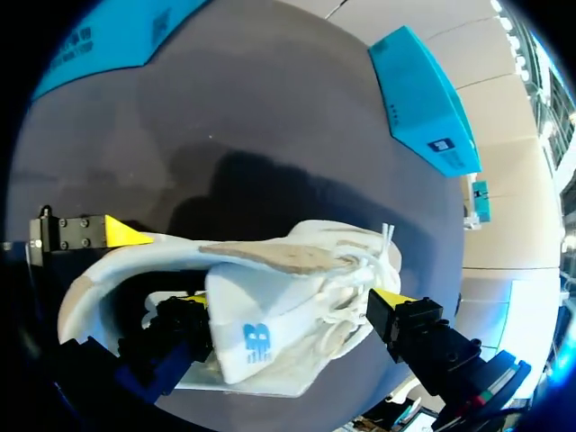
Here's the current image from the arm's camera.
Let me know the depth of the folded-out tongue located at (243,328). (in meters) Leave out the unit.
0.066

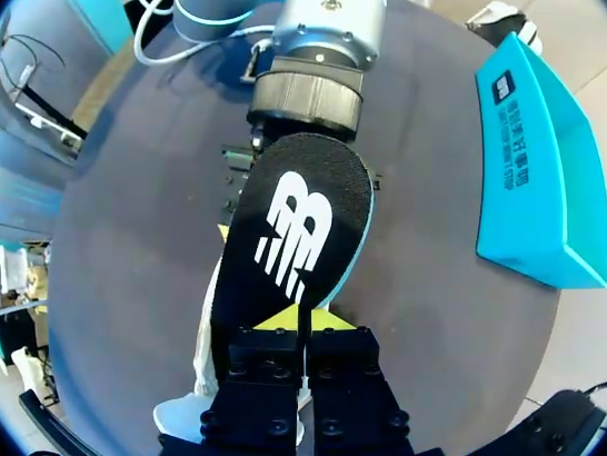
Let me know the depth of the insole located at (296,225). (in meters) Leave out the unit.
0.111

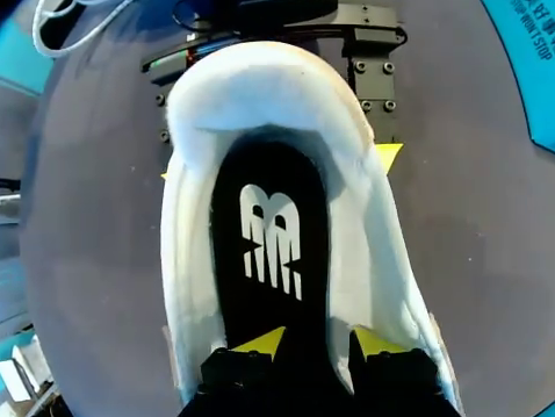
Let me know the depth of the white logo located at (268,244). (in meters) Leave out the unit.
0.113

